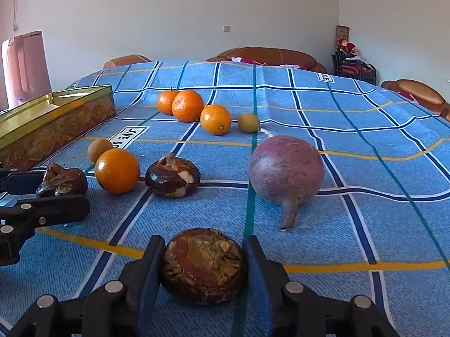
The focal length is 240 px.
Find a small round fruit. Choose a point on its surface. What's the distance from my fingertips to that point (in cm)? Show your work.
Where the fingertips would meet: at (203, 246), depth: about 12.9 cm
Small round fruit: at (117, 168), depth: about 16.5 cm
Ahead = object depth - fingertip depth = 16.5 - 12.9 = 3.6 cm
Right of the fingertips: about -6.3 cm
Down from the fingertips: about -4.6 cm
Distance = sqrt(ahead^2 + right^2 + down^2) = sqrt(3.6^2 + (-6.3)^2 + (-4.6)^2) = 8.6 cm
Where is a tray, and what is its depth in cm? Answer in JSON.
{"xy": [27, 134], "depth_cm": 21.6}
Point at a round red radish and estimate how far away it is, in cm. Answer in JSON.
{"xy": [287, 170], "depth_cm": 13.4}
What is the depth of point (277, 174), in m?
0.138
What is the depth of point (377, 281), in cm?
9.6
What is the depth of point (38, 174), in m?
0.160
